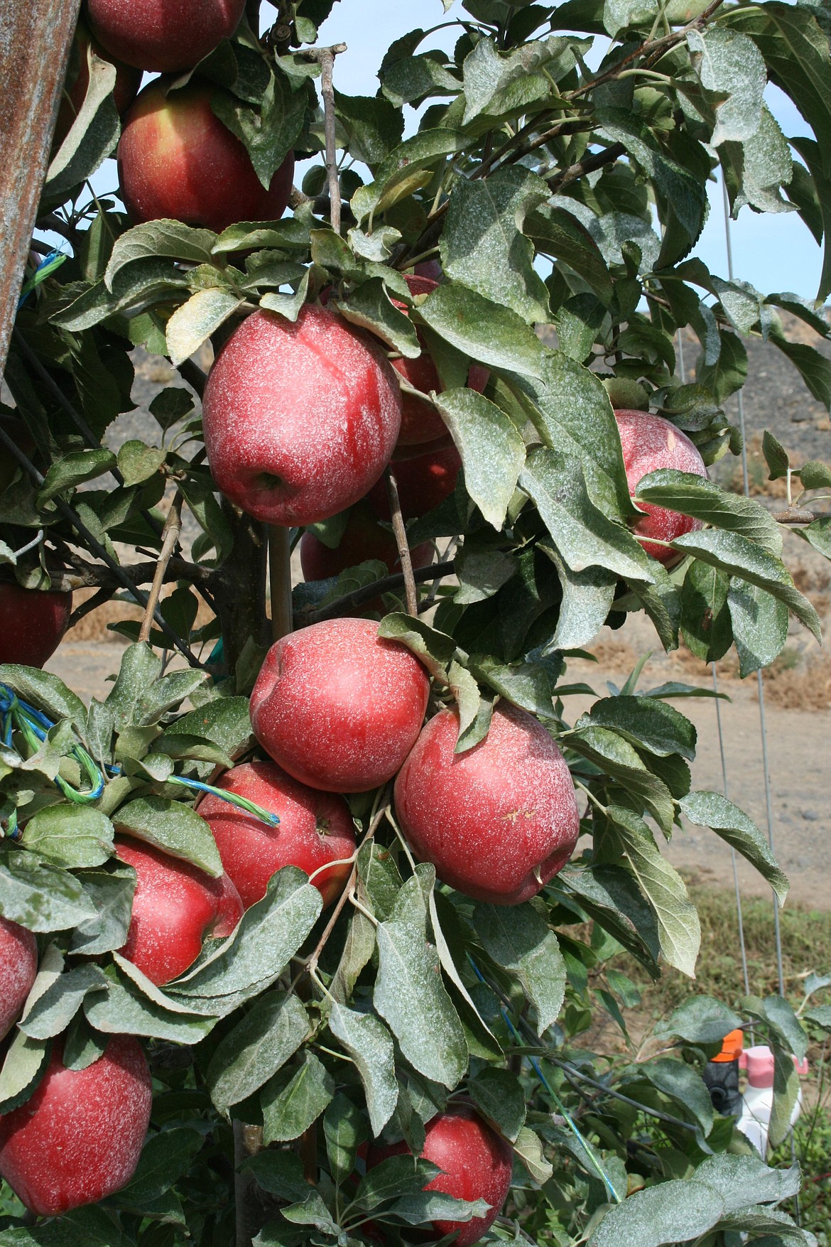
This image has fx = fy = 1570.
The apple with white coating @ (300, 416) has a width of eight centimetres.
